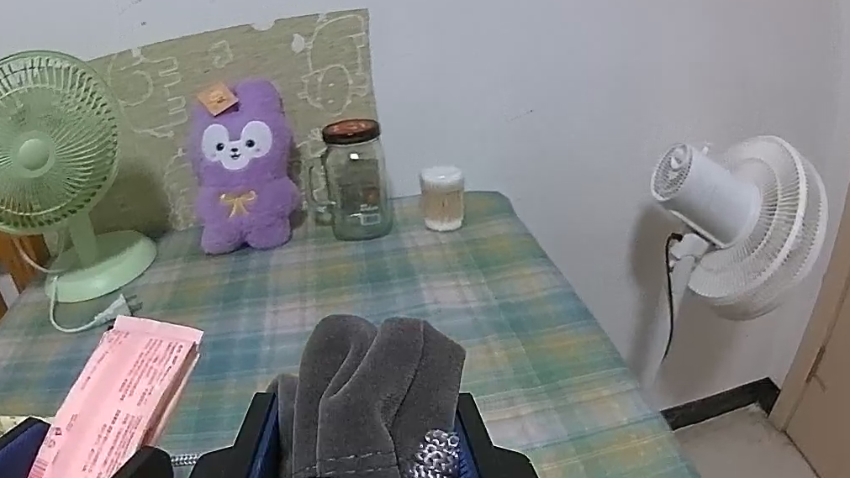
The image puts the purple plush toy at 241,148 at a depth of 0.61 m.
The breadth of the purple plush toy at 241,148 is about 0.12 m.
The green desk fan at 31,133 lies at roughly 0.45 m from the camera.
